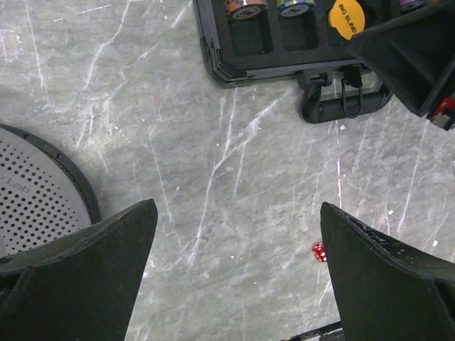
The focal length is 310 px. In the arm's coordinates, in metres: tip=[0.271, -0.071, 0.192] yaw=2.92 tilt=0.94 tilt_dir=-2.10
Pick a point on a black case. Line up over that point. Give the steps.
Black case: pixel (271, 46)
Going straight down, the gripper lands at: (177, 188)
Gap right in the picture ~ 0.079 m
Gap up in the picture ~ 0.139 m
Picture right, in the arm's axes = (cos(yaw), sin(yaw)) = (cos(2.92), sin(2.92)) = (-0.976, 0.220)
Picture up, in the arm's axes = (-sin(yaw), cos(yaw)) = (-0.220, -0.976)
Move = gap right * picture right + gap up * picture up = 0.079 * (-0.976, 0.220) + 0.139 * (-0.220, -0.976) = (-0.108, -0.118) m
Target = tip + move = (0.271, -0.071) + (-0.108, -0.118) = (0.163, -0.189) m
Distance to move = sqrt((-0.108)**2 + (-0.118)**2) = 0.160 m
Already lined up (within 0.02 m)? 0.160 >= 0.02, so no
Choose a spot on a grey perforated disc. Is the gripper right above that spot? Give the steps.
Grey perforated disc: pixel (16, 204)
Going straight down, the gripper lands at: (177, 188)
Gap right in the picture ~ -0.122 m
Gap up in the picture ~ -0.006 m
Picture right, in the arm's axes = (cos(yaw), sin(yaw)) = (cos(2.92), sin(2.92)) = (-0.976, 0.220)
Picture up, in the arm's axes = (-sin(yaw), cos(yaw)) = (-0.220, -0.976)
Move = gap right * picture right + gap up * picture up = -0.122 * (-0.976, 0.220) + (-0.006) * (-0.220, -0.976) = (0.120, -0.021) m
Target = tip + move = (0.271, -0.071) + (0.120, -0.021) = (0.391, -0.092) m
Distance to move = sqrt(0.120**2 + (-0.021)**2) = 0.122 m
Lined up (within 0.02 m)? 0.122 >= 0.02, so no
